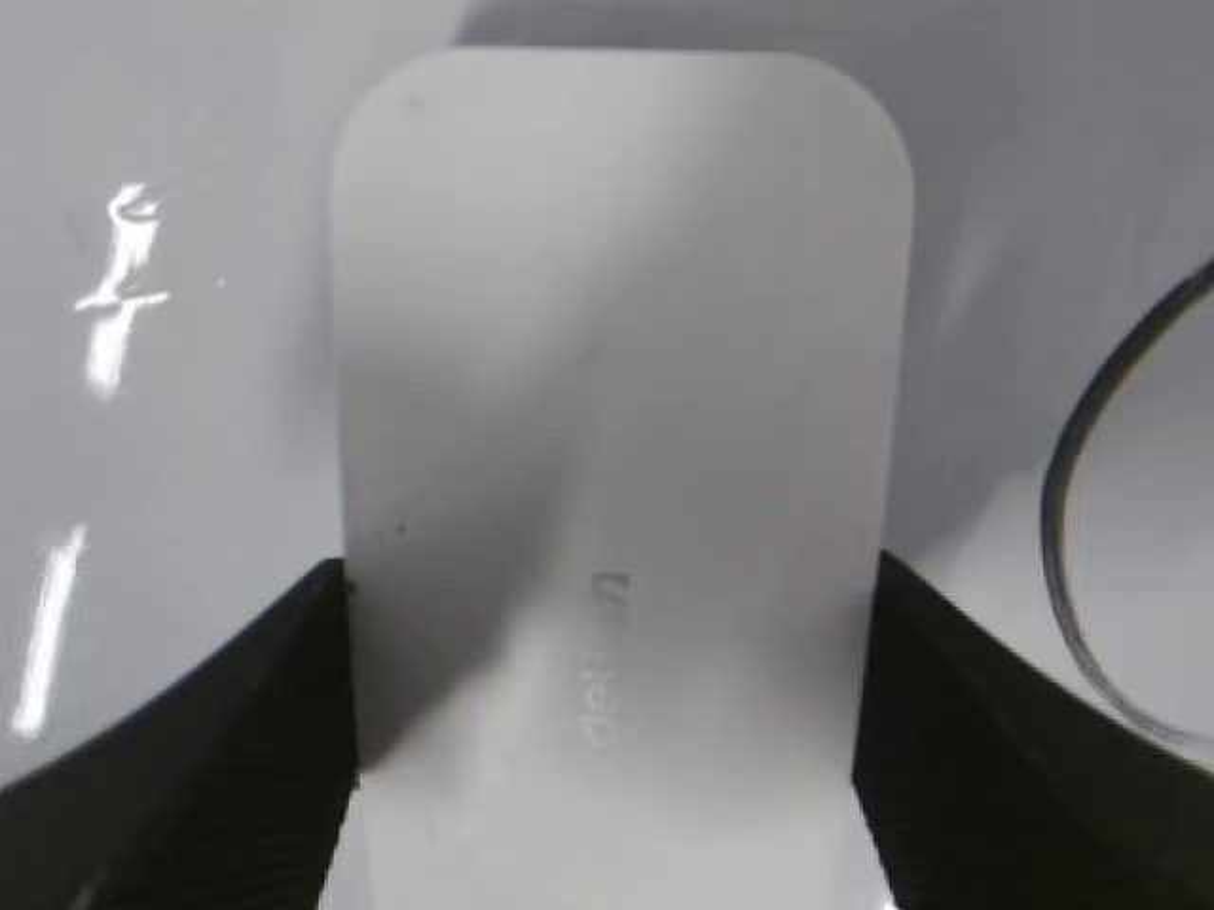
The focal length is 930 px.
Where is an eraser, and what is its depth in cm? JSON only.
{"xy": [619, 323], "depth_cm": 9.9}
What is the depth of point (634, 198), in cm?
9.7
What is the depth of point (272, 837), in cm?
8.4
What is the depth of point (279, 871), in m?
0.09
